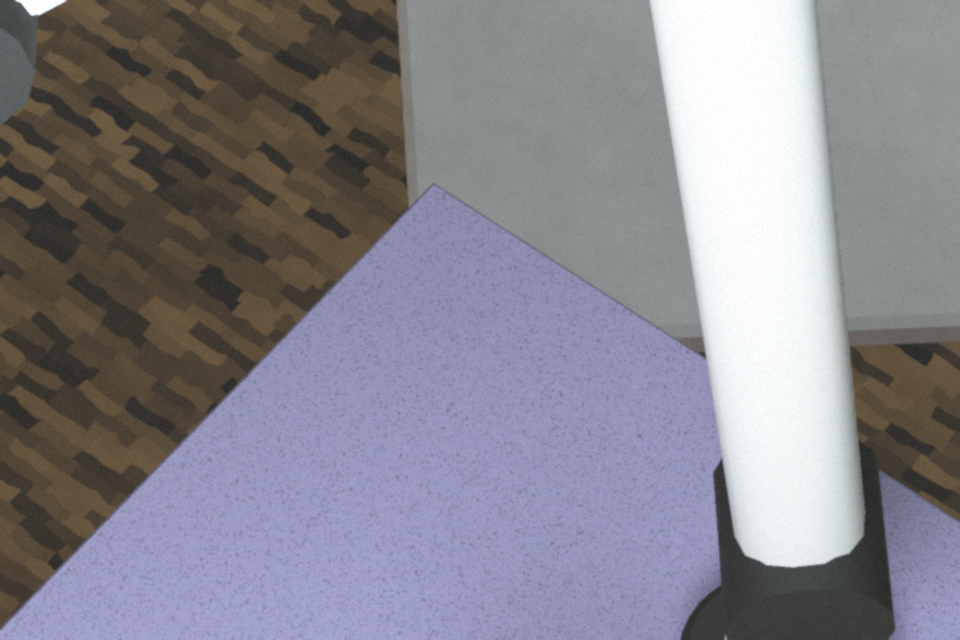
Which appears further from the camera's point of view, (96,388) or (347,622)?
(96,388)

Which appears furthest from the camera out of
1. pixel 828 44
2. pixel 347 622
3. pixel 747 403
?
pixel 828 44

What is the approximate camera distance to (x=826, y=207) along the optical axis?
1217 mm

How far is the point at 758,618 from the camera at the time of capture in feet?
4.65

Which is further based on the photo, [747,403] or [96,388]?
[96,388]

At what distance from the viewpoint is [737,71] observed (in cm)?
112.6

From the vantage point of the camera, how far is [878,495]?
144.5 cm

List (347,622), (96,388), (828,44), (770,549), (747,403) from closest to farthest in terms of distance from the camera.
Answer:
1. (747,403)
2. (770,549)
3. (347,622)
4. (828,44)
5. (96,388)

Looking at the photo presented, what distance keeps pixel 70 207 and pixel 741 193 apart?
1.65 m

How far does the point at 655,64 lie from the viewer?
89.88 inches

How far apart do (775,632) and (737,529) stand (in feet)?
0.16

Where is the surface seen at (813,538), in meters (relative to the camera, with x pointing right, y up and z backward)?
(0.134, -0.088, -1.387)

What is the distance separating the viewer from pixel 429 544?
1.60m

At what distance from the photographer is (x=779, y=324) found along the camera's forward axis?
125.4 cm

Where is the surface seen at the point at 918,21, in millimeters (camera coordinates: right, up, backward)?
(294, 200, -2306)

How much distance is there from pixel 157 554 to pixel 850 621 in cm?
34.8

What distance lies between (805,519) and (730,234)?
20.3 cm

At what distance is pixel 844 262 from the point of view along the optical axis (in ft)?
7.21

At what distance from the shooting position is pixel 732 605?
4.657 feet

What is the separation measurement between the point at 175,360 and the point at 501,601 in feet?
3.76

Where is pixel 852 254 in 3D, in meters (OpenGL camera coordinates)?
(0.238, 0.042, -2.201)

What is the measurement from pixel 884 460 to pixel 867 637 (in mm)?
1230
